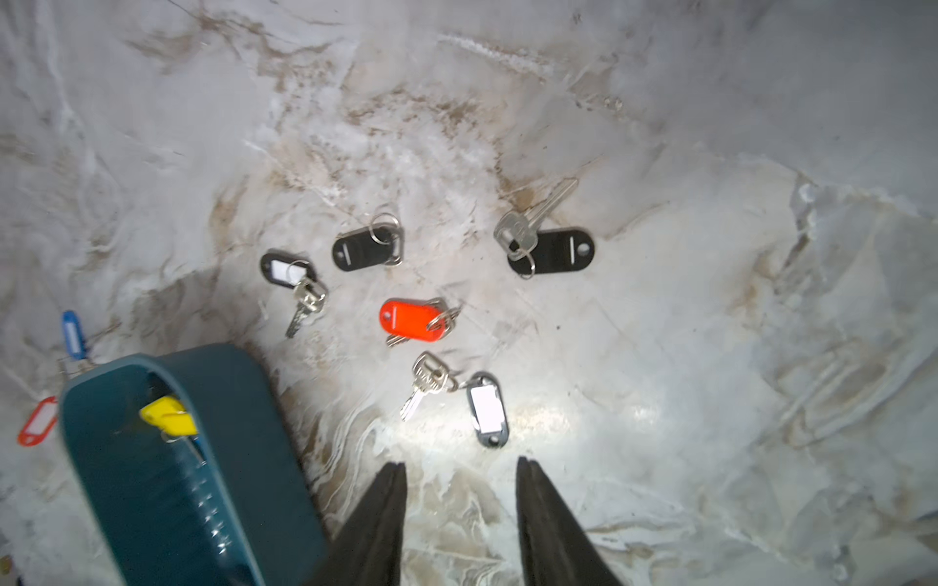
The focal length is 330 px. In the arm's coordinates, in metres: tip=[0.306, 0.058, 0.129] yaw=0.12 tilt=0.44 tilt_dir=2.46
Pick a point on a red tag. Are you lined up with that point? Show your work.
Red tag: at (412, 318)
Spot straight below the gripper: (522, 349)
Offset right in the picture ≈ -0.073 m
Offset up in the picture ≈ 0.015 m
Picture right, in the arm's axes = (cos(yaw), sin(yaw)) = (cos(0.12), sin(0.12)) = (0.993, 0.120)
Picture up, in the arm's axes = (-sin(yaw), cos(yaw)) = (-0.120, 0.993)
Move = offset right * picture right + offset up * picture up = -0.073 * (0.993, 0.120) + 0.015 * (-0.120, 0.993) = (-0.074, 0.006) m
Target = tip + move = (0.306, 0.058) + (-0.074, 0.006) = (0.232, 0.064) m
Length of the move = sqrt((-0.074)^2 + 0.006^2) = 0.074 m
Lined up (within 0.02 m)? 0.074 >= 0.02, so no
